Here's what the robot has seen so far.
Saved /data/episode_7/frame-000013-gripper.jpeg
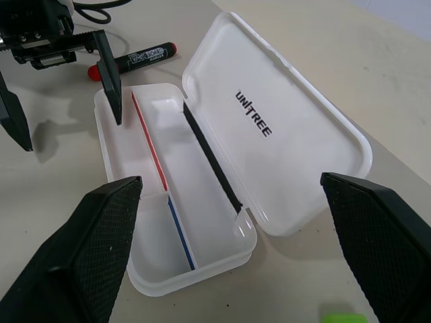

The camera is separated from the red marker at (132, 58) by 12.4 inches.
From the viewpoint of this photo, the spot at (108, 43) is 9.0 inches away.
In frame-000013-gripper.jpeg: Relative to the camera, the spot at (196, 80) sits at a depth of 10.9 inches.
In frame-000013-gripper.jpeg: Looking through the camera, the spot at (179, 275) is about 6.5 inches away.
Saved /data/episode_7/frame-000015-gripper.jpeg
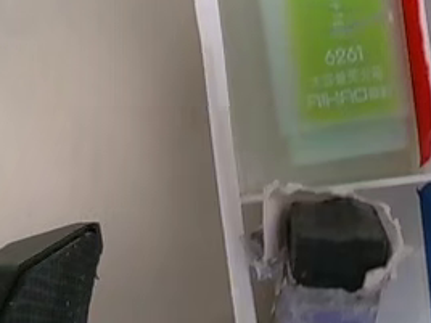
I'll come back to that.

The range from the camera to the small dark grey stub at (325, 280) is 4.0 inches.
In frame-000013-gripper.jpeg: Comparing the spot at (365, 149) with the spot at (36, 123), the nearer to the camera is the spot at (365, 149).
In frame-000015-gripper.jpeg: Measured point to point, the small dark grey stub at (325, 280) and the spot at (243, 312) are 0.9 inches apart.
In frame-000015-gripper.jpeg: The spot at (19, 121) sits 5.2 inches from the camera.
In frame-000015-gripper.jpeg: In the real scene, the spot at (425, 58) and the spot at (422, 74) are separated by 0.1 inches, point to point.
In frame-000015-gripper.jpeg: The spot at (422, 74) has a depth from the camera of 4.4 inches.
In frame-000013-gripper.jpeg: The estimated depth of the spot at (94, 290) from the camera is 2.4 inches.
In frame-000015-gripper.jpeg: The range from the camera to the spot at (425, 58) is 4.4 inches.
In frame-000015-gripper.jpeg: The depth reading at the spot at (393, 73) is 4.4 inches.
